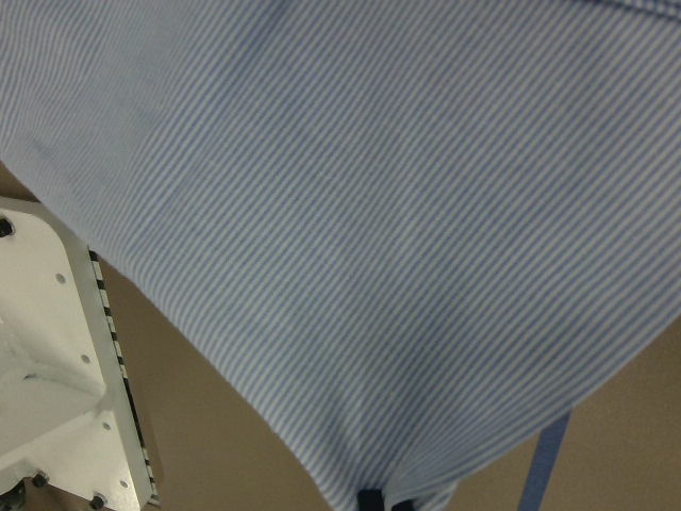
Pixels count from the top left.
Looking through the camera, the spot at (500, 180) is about 0.088 m away.
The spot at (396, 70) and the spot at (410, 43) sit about 0.006 m from each other.
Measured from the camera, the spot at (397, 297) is 0.090 m away.
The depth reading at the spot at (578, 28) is 0.087 m.
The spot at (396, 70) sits 0.094 m from the camera.
